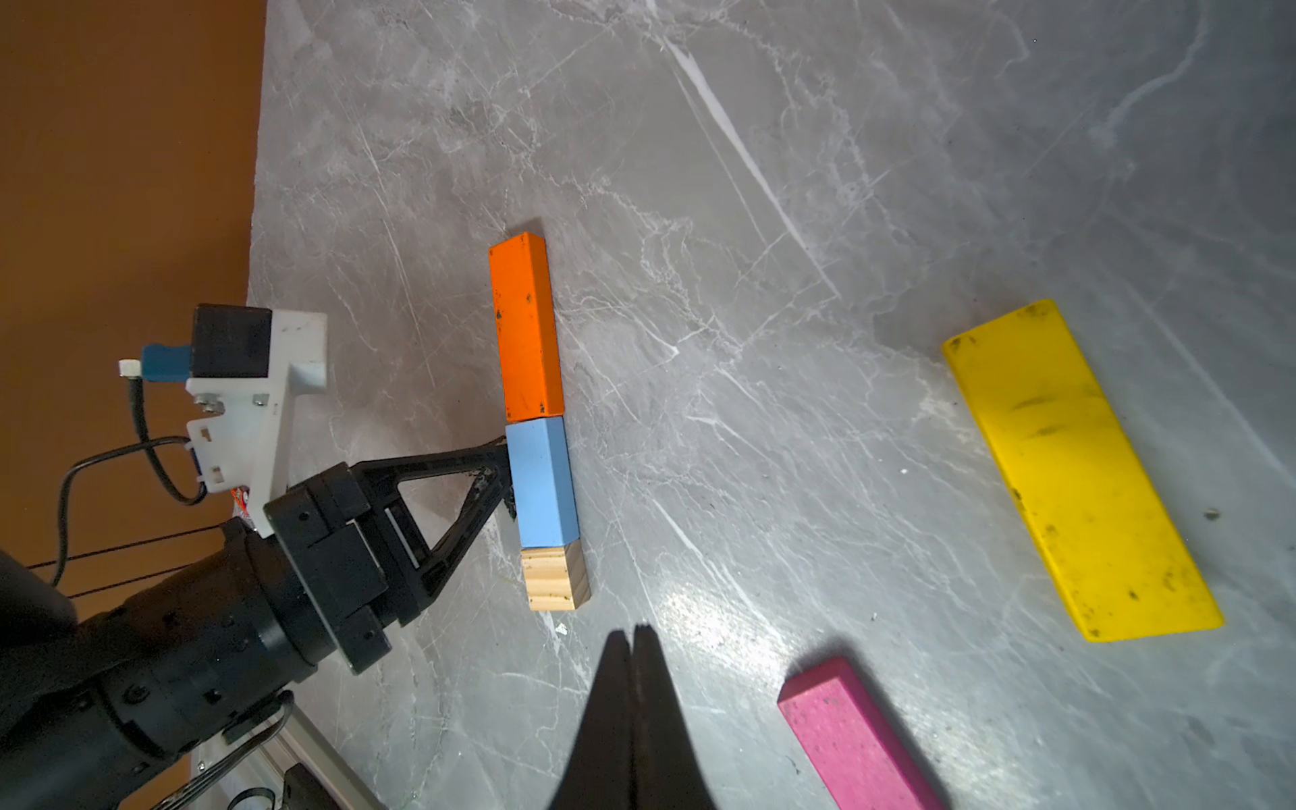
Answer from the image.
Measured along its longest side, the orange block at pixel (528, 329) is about 8.7 cm.
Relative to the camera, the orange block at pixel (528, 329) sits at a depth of 23.1 cm.
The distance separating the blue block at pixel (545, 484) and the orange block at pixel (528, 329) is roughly 7.4 cm.
